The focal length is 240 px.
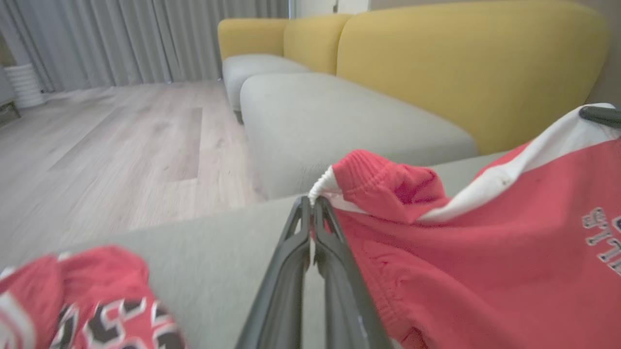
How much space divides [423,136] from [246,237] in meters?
0.532

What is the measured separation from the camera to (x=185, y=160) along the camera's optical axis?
122.7 cm

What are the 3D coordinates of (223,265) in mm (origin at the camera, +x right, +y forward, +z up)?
(-88, 239, -82)

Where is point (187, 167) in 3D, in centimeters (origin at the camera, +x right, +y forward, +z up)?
(-60.6, 115.9, 8.8)

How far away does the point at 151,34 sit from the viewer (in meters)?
2.650

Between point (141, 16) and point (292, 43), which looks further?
point (141, 16)

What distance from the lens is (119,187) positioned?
39.60 inches

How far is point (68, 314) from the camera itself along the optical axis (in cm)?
17.6

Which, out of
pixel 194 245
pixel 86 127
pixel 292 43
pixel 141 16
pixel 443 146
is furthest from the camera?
pixel 141 16

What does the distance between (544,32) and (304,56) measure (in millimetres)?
1630

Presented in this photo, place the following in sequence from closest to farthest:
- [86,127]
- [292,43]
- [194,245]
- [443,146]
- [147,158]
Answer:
[194,245] → [443,146] → [147,158] → [86,127] → [292,43]

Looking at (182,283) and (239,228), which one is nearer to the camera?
(182,283)

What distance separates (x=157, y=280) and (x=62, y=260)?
99 mm

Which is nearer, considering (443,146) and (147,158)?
(443,146)

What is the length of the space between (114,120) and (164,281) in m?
2.065

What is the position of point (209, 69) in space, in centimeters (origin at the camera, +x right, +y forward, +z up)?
(-130.9, 304.0, 150.3)

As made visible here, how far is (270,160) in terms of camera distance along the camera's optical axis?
0.651m

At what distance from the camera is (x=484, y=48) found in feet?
2.130

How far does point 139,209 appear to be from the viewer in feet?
2.916

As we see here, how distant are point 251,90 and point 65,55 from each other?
2.932 metres

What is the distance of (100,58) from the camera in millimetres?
2580

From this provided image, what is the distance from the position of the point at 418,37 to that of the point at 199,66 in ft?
9.709

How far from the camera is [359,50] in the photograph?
1227mm
